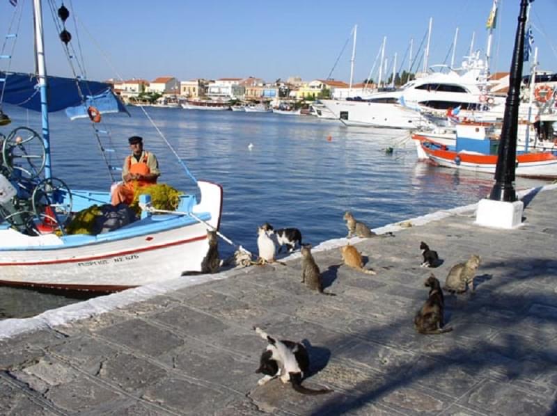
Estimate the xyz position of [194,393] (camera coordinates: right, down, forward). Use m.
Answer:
(-0.60, 1.34, 3.81)

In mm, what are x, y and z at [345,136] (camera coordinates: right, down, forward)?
(8070, -8571, 63531)

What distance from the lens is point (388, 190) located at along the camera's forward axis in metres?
26.2

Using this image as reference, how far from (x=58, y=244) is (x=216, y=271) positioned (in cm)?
302

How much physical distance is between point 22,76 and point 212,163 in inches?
864

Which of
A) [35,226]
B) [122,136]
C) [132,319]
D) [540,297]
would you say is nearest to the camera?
[132,319]

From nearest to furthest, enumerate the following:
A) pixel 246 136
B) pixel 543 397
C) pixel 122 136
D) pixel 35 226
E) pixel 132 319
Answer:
pixel 543 397 → pixel 132 319 → pixel 35 226 → pixel 122 136 → pixel 246 136

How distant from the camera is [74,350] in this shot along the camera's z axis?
14.3 ft

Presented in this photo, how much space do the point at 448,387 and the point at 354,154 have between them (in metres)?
40.2

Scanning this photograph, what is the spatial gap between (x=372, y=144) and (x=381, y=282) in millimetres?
48965

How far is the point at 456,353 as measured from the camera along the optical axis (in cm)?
471

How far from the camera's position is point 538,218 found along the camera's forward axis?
11.4 metres

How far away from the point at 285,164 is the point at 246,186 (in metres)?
9.94

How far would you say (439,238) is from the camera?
9.21 meters

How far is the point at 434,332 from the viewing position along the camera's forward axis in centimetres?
508

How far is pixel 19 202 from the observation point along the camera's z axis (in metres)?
9.11

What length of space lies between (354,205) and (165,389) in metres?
18.5

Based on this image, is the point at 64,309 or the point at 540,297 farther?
the point at 540,297

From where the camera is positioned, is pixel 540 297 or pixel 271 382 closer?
pixel 271 382

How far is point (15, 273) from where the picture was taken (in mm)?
9758

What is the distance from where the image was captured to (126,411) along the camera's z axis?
11.7 feet

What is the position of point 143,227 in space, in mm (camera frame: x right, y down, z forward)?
(-2298, 338, 9023)

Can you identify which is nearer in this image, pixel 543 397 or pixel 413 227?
pixel 543 397
